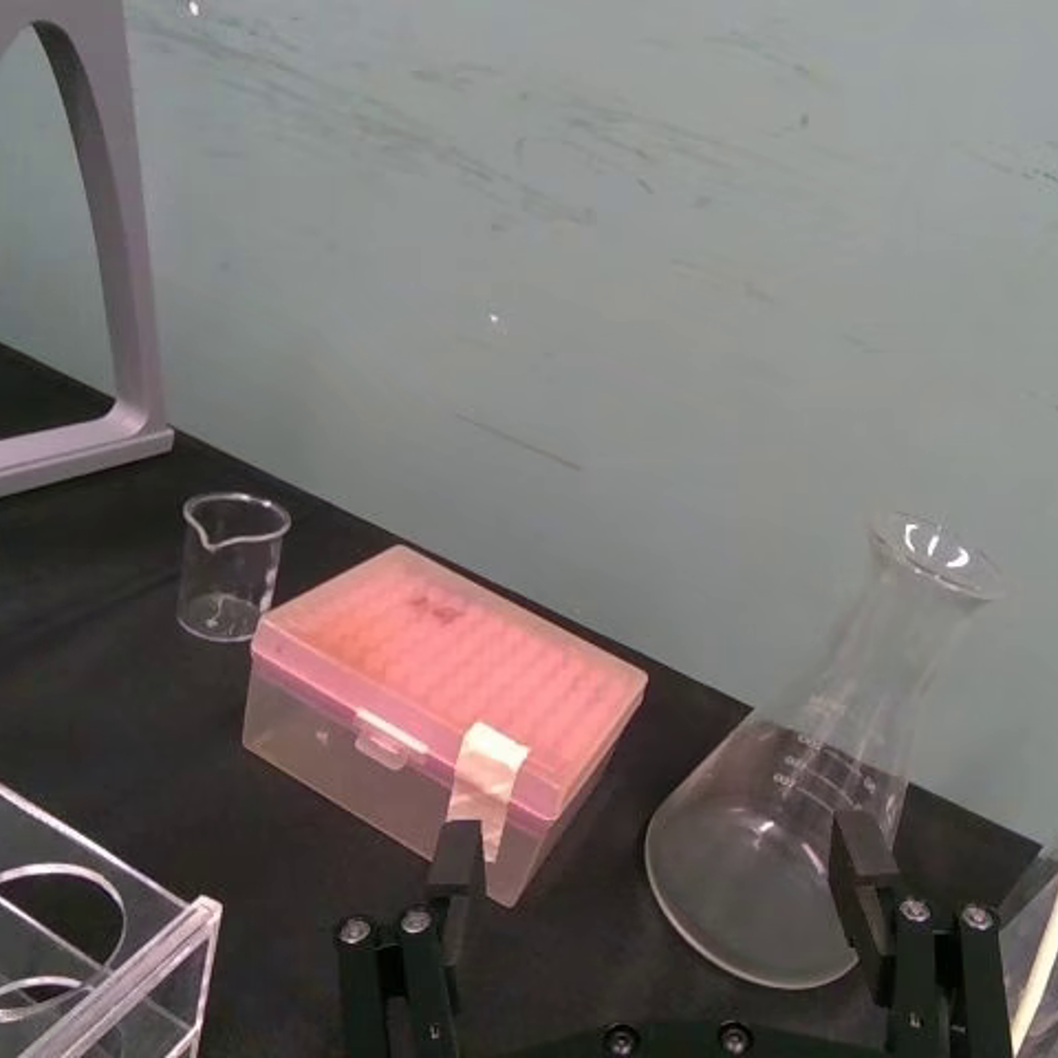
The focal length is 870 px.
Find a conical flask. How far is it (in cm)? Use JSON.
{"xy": [657, 871], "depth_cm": 30.2}
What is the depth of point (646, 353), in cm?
65.5
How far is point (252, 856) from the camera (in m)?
0.27
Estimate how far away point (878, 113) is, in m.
0.55
